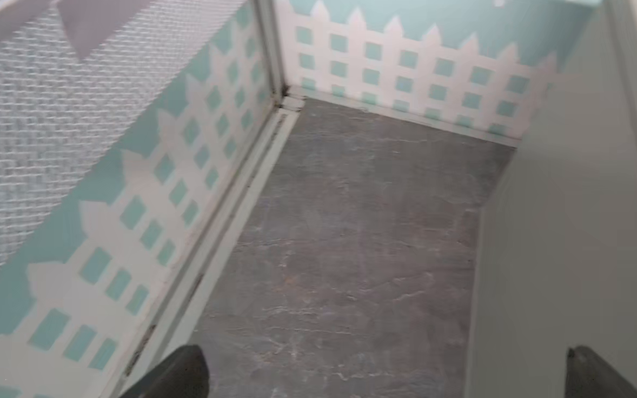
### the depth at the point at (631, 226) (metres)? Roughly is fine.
Approximately 0.15 metres

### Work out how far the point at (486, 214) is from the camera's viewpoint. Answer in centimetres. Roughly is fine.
Approximately 48 centimetres

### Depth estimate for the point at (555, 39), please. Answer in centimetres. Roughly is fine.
Approximately 45 centimetres

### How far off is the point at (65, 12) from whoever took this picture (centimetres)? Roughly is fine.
Approximately 13 centimetres

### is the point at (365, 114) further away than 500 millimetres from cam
Yes

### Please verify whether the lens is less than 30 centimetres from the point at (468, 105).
No

